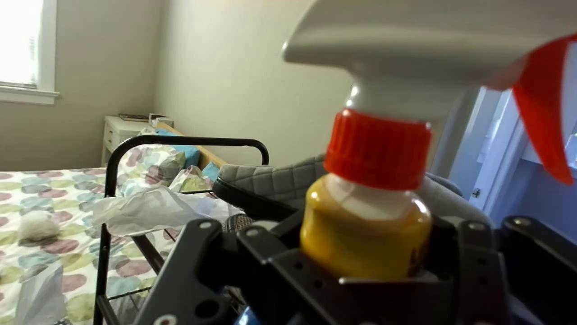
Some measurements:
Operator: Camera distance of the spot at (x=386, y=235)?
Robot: The camera is 104 mm from the spot at (x=386, y=235).
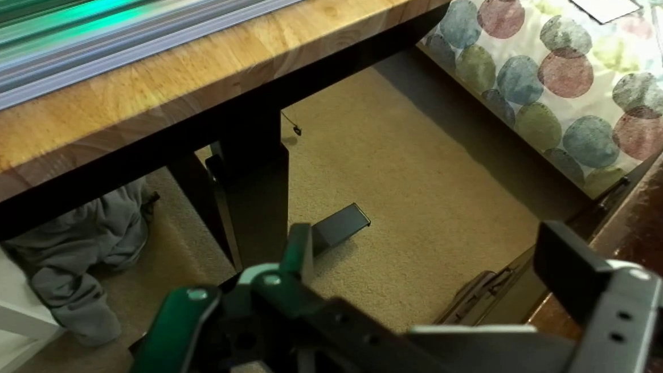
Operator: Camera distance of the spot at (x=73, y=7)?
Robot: The camera is 332 mm from the spot at (x=73, y=7).
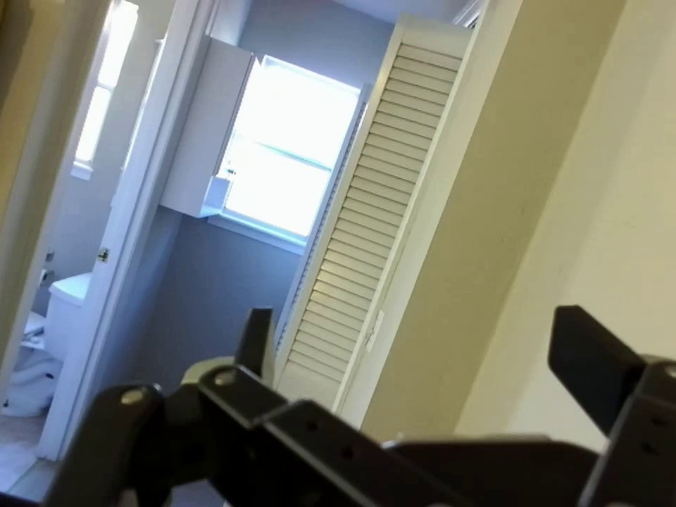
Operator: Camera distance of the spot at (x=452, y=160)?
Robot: The camera is 1225 mm from the spot at (x=452, y=160).
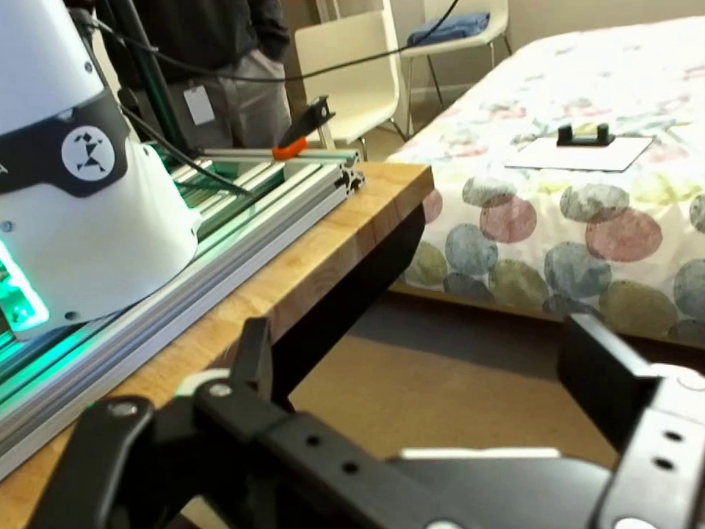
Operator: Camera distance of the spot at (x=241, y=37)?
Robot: The camera is 1413 mm from the spot at (x=241, y=37).
